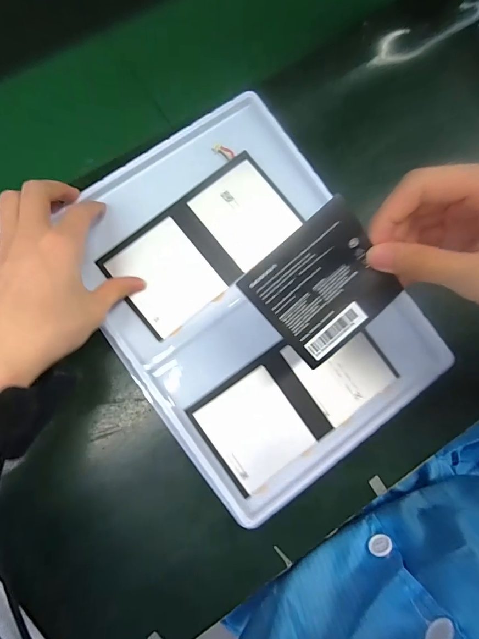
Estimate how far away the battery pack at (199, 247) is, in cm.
32.5
